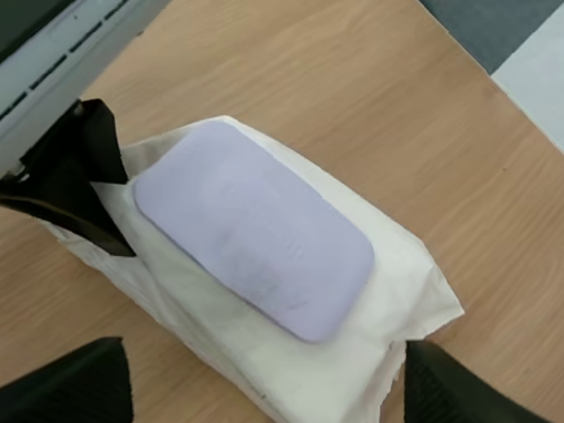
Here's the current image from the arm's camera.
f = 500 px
> If the picture were flipped upside down, would the lid be below the pack?
yes
> If this photo were rotated 180 degrees, which would then sit nearer the top edge, the pack or the lid?
the pack
